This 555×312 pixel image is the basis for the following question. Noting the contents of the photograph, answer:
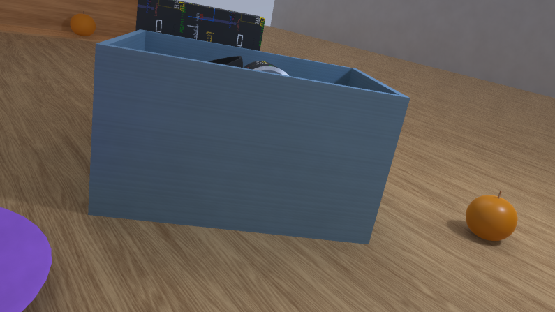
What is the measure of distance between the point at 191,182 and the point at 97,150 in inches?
3.69

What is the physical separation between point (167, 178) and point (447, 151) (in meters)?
0.732

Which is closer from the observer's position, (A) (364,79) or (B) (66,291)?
(B) (66,291)

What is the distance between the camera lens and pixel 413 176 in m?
0.749

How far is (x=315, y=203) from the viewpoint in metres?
0.458

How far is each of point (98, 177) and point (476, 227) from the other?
17.58 inches

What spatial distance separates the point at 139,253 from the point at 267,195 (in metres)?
0.136

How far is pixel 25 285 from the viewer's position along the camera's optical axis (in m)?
0.300

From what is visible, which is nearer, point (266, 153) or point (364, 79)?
point (266, 153)

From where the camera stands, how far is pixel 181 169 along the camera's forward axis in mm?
430

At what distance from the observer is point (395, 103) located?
0.429m

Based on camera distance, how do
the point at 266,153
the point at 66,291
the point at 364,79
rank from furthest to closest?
1. the point at 364,79
2. the point at 266,153
3. the point at 66,291

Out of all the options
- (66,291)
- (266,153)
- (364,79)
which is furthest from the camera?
(364,79)

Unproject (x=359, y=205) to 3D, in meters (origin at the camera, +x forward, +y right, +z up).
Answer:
(0.465, 0.089, -0.054)

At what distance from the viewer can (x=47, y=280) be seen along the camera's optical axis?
13.20 inches

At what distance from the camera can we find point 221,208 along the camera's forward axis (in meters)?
0.449

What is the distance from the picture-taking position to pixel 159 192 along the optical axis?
436mm

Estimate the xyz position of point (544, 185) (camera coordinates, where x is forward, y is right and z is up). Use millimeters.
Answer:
(848, 536, -59)

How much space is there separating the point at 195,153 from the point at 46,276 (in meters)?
0.169

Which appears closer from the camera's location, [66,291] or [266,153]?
[66,291]

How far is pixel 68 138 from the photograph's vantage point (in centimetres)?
62.3

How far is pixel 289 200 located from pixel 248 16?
0.946 ft

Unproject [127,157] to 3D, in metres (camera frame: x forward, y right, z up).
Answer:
(0.421, -0.146, -0.001)
